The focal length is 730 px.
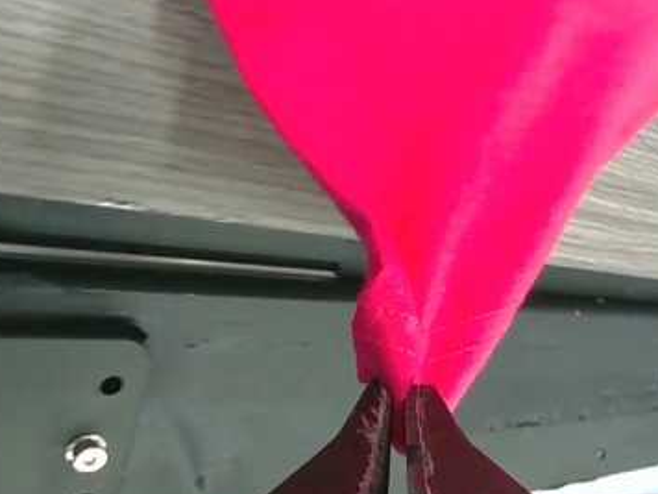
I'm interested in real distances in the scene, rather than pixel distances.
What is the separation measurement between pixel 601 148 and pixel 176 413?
158 millimetres

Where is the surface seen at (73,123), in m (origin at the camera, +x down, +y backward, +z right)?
(-0.028, -0.175, -0.057)

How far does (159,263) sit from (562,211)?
0.118 m

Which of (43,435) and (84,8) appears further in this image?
(43,435)

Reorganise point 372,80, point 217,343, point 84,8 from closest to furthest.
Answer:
1. point 84,8
2. point 372,80
3. point 217,343

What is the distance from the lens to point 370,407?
0.421 ft

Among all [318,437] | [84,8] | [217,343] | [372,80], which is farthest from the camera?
[318,437]

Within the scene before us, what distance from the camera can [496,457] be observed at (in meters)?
0.322

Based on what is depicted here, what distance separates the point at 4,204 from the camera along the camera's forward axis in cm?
17.9

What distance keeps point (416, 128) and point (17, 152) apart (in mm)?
94

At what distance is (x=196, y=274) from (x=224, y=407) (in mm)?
48

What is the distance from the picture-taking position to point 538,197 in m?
0.208

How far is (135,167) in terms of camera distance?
0.186m

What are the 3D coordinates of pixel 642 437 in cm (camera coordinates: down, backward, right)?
(11.0, -39.7, 18.2)

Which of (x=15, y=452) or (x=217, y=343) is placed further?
(x=217, y=343)

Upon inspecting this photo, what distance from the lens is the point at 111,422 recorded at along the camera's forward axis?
0.211 meters

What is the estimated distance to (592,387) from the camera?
340 mm

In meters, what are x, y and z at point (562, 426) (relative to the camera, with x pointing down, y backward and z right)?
(0.088, -0.341, 0.115)

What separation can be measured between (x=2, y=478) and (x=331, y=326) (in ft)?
0.338

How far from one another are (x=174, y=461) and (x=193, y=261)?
0.068m

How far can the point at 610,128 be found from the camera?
0.230 meters

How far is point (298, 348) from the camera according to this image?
0.236m

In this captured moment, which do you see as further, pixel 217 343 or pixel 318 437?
pixel 318 437
